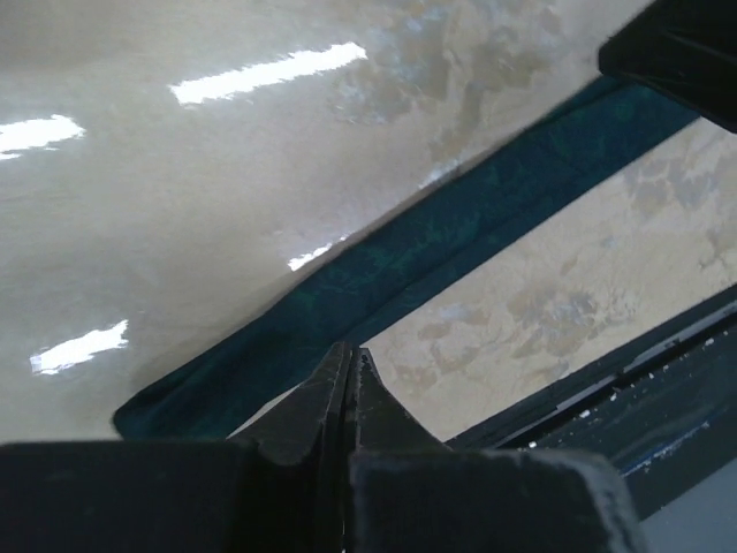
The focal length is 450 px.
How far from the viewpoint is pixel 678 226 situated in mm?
281

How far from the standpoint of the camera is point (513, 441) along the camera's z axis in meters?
0.269

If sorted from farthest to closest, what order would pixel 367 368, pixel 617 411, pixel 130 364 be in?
1. pixel 617 411
2. pixel 130 364
3. pixel 367 368

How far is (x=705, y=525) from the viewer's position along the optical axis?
35.3 centimetres

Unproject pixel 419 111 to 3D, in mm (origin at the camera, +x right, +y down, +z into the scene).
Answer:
(20, -77, 204)

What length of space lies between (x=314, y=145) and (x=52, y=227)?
4.11 inches

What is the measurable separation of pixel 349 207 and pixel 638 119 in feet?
0.561

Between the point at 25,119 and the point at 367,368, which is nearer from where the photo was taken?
the point at 367,368

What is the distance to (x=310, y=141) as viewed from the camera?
0.190 meters

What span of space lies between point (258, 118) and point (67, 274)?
9.5 centimetres

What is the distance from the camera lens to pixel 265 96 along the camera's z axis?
0.590 feet

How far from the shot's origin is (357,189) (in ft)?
0.662

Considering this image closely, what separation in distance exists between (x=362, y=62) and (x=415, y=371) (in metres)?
0.149

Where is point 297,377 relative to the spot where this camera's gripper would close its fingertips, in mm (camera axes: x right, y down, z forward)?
(-28, 20, 57)

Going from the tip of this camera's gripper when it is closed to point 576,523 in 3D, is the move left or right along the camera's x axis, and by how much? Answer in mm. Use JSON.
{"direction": "right", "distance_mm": 22}

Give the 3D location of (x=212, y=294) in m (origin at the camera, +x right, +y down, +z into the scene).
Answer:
(-0.069, 0.006, 0.189)

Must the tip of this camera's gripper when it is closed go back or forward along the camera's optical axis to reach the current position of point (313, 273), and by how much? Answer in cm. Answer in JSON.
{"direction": "forward", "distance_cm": 5.4}

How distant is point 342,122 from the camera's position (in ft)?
0.633

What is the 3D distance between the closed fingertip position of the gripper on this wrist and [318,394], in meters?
0.051

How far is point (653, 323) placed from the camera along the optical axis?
292mm

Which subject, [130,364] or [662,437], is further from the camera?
[662,437]

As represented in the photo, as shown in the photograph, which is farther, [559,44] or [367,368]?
[559,44]

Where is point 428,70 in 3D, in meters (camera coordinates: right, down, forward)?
(0.024, -0.094, 0.201)

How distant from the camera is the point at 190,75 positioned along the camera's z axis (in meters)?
0.169

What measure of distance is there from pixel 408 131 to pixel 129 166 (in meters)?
0.116

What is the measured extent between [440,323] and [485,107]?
108mm

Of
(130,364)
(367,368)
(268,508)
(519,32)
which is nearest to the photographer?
(268,508)
